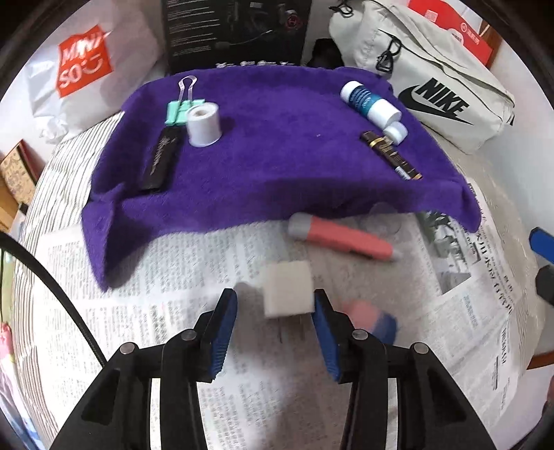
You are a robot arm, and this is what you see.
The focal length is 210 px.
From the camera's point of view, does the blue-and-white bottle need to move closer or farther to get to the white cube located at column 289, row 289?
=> closer
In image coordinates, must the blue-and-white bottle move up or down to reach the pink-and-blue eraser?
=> down
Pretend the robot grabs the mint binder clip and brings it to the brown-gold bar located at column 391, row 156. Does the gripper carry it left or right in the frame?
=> right
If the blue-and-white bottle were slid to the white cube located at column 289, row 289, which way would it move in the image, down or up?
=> down
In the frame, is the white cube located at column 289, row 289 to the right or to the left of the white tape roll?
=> right
